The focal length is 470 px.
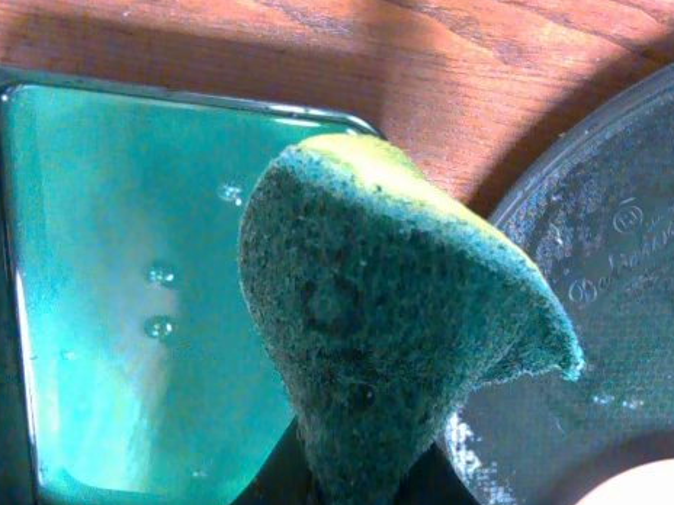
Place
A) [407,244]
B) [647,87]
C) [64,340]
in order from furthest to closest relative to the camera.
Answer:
[64,340]
[647,87]
[407,244]

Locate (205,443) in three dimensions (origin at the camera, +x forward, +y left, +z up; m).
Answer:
(0.273, 0.075, -0.110)

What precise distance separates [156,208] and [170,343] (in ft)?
0.240

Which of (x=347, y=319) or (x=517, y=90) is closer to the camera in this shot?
(x=347, y=319)

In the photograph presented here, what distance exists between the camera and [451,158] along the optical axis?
21.8cm

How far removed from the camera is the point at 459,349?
0.069 meters

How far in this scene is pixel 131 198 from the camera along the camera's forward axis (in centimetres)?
22.7

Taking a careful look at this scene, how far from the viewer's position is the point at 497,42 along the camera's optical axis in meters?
0.201

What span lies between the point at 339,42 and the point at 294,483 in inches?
7.30

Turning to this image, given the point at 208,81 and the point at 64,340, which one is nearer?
the point at 208,81

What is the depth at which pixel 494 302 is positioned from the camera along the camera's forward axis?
0.228 feet

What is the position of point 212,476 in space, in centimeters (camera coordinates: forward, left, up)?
(28.1, 7.3, -13.3)

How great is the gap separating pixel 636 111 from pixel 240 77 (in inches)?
6.92

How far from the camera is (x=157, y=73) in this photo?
212mm

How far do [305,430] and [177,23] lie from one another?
7.62 inches

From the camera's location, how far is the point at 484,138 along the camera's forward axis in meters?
0.214

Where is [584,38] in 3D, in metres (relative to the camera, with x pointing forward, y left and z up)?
(0.198, -0.107, 0.093)

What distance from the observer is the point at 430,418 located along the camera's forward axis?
7.1cm

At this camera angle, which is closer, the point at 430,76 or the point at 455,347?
the point at 455,347

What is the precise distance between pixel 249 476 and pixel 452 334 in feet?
0.830

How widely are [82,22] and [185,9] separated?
0.150 feet

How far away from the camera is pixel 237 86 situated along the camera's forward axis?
0.696 feet

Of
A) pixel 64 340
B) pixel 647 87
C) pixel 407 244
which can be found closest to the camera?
pixel 407 244
